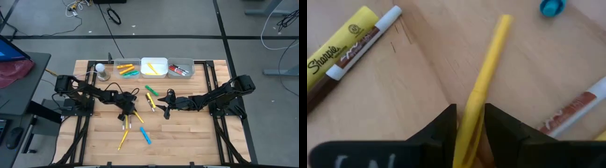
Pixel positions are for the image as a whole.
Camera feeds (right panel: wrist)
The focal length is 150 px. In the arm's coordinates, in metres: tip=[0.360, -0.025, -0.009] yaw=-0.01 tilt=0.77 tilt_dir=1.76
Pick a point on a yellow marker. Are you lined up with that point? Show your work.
Yellow marker: at (487, 76)
Going straight down, the gripper lands at: (471, 111)
Gap right in the image ≈ 0.013 m
Gap up in the image ≈ 0.024 m
Image right, in the arm's axes = (cos(yaw), sin(yaw)) = (cos(-0.01), sin(-0.01)) = (1.000, -0.010)
Image up, in the arm's axes = (-sin(yaw), cos(yaw)) = (0.010, 1.000)
Move = gap right × image right + gap up × image up = 0.013 × (1.000, -0.010) + 0.024 × (0.010, 1.000) = (0.013, 0.024) m
Goal = tip + move = (0.360, -0.025) + (0.013, 0.024) = (0.373, -0.001) m
Distance to move = √(0.013² + 0.024²) = 0.027 m
Lined up (within 0.02 m)? 0.027 ≥ 0.02, so no
